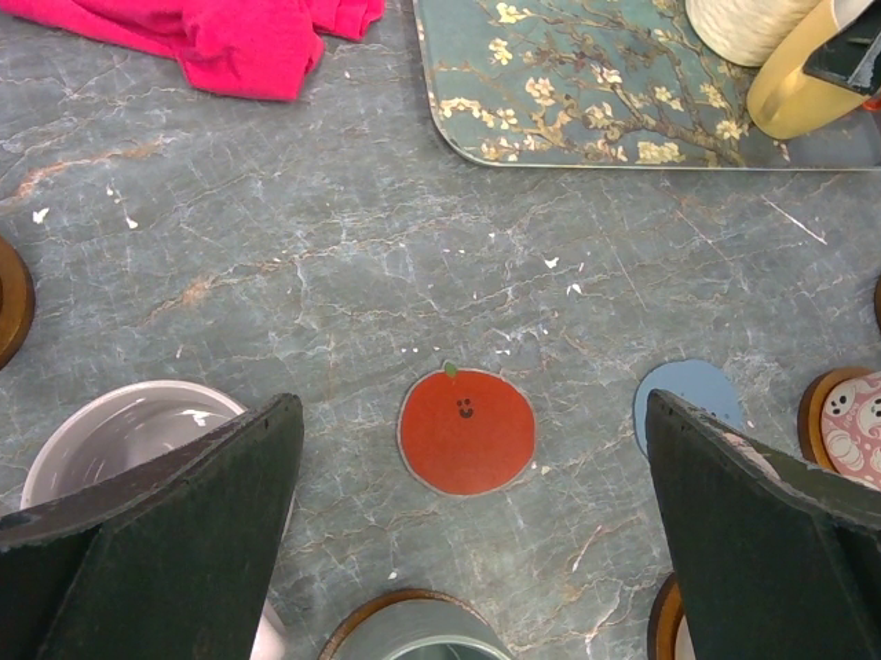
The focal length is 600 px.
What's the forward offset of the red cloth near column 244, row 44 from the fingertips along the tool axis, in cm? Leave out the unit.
29.1
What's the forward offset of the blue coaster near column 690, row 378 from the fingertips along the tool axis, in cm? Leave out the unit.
16.0
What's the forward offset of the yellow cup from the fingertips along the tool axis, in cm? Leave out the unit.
34.9
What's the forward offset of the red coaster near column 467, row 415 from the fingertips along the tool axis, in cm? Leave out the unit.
11.4
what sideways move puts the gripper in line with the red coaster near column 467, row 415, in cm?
left by 0.4
